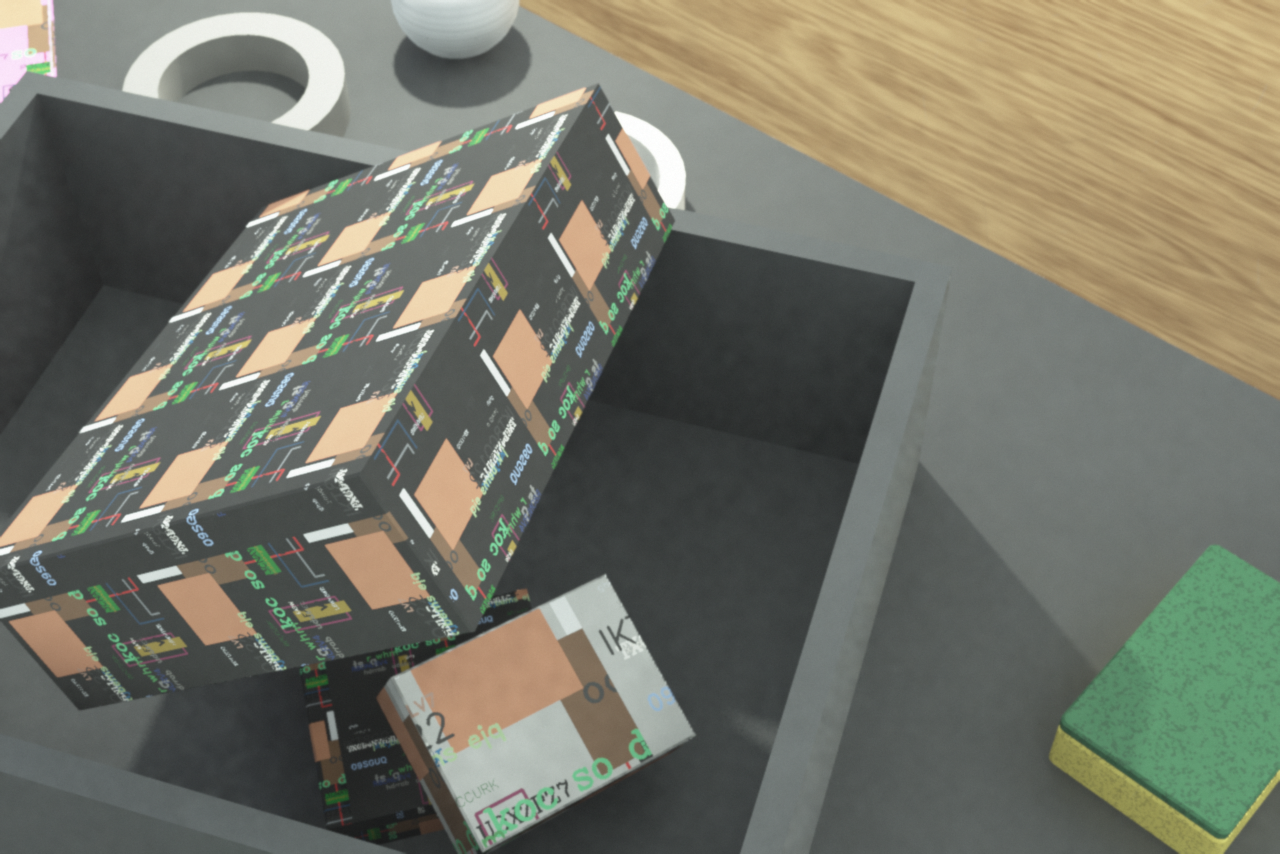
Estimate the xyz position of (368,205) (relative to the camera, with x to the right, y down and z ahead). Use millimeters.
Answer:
(-103, -84, 693)

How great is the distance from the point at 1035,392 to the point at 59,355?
0.442 m

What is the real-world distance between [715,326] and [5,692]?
318 millimetres

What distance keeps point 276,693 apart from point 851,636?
237 mm

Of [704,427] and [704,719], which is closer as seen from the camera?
[704,719]

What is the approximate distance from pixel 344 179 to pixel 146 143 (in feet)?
0.329

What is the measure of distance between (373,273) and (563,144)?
0.081 m

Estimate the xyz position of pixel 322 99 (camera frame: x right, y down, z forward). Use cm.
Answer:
(-15.8, -16.3, 91.1)

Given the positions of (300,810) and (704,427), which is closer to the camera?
(300,810)

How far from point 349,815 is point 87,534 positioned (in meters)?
0.156

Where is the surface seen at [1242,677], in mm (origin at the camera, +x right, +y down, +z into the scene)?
(226, 94, 686)

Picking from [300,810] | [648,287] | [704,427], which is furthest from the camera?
[704,427]

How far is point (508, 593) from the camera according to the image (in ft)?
2.365

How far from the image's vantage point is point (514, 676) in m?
0.649

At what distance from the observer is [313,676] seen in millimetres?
698

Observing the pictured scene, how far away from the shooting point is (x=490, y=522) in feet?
1.826

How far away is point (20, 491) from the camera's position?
0.785m

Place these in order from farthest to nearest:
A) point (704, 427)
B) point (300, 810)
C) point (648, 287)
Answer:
1. point (704, 427)
2. point (648, 287)
3. point (300, 810)

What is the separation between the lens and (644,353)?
77.7 cm

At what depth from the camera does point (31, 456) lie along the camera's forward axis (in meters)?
0.797

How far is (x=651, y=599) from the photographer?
74.5 centimetres

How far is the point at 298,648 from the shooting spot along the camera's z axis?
565mm
